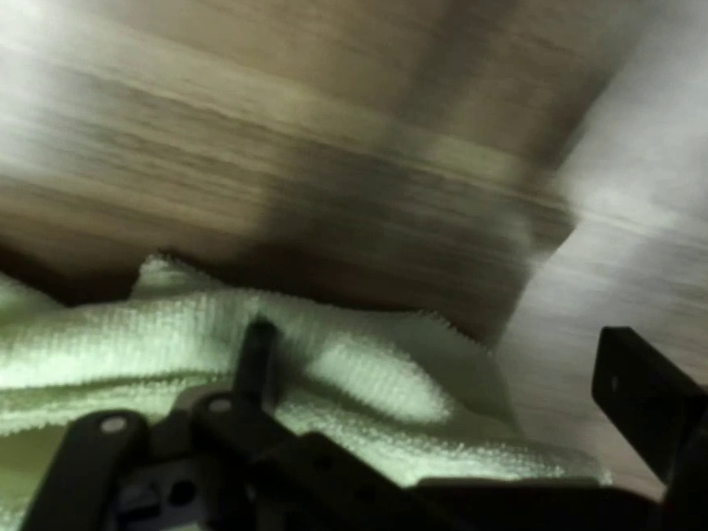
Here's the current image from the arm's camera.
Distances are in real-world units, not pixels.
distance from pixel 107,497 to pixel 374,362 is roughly 8 centimetres
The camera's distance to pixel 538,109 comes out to 14 centimetres.
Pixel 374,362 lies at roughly 16 centimetres from the camera.
